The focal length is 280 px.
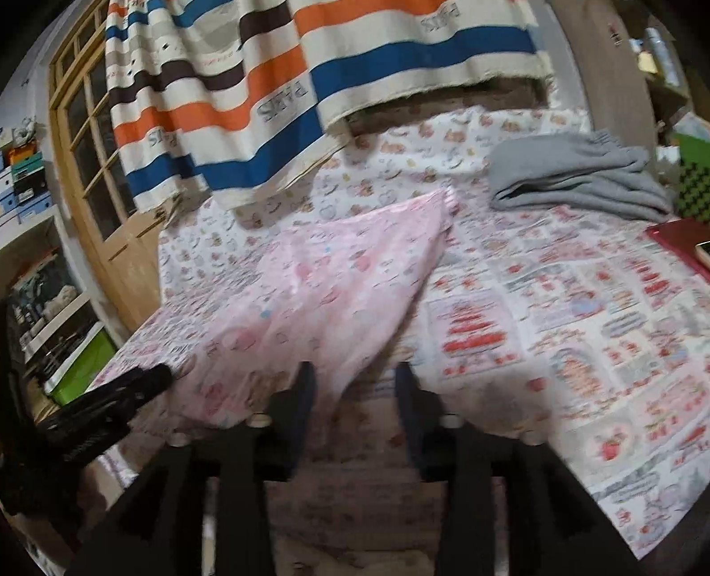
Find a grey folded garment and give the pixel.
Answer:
(574, 175)

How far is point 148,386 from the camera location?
5.19 inches

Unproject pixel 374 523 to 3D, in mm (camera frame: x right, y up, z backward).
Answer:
(8, -99, -84)

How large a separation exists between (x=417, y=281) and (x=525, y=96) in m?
0.575

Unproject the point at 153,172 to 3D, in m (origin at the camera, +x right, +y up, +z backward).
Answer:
(-0.467, 0.275, -0.468)

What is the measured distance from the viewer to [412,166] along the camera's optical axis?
1.609 feet

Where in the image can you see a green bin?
(80, 372)

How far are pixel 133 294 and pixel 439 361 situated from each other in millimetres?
1384

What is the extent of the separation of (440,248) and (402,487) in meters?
0.216

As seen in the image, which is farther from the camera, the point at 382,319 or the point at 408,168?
the point at 408,168

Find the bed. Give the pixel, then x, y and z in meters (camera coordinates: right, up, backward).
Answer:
[578, 319], at (0.144, -0.019, -0.132)

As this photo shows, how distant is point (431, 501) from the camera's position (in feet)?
0.280

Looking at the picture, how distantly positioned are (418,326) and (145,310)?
134.2 cm

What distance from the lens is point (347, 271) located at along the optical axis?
0.228 meters

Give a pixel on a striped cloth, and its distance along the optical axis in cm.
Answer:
(275, 87), 39.7 cm

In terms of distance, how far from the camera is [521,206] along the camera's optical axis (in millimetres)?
299

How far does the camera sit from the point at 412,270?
20.0cm

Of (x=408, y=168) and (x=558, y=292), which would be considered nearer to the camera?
(x=558, y=292)

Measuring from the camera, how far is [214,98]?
0.420 m

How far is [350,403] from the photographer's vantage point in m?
0.151

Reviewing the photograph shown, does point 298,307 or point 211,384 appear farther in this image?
point 298,307
